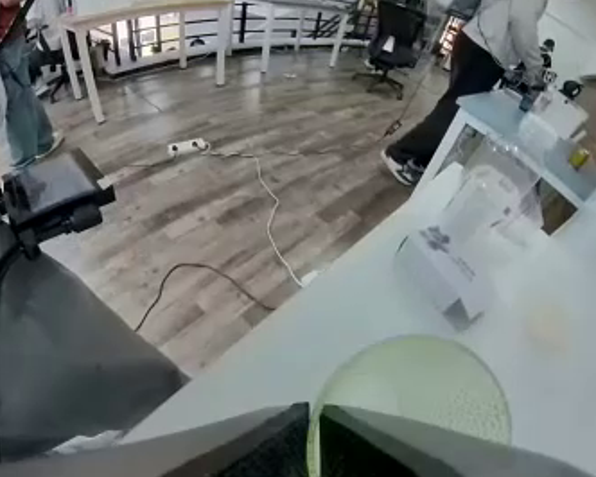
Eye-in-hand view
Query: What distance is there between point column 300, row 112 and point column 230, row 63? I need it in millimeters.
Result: 1365 mm
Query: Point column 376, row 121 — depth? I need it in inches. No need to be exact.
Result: 97 in
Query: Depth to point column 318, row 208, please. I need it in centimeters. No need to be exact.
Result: 150 cm
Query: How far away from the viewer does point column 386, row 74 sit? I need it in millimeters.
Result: 3201 mm
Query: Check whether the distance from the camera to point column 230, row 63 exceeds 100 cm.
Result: Yes
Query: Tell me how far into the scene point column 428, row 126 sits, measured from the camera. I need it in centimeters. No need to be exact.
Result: 160 cm
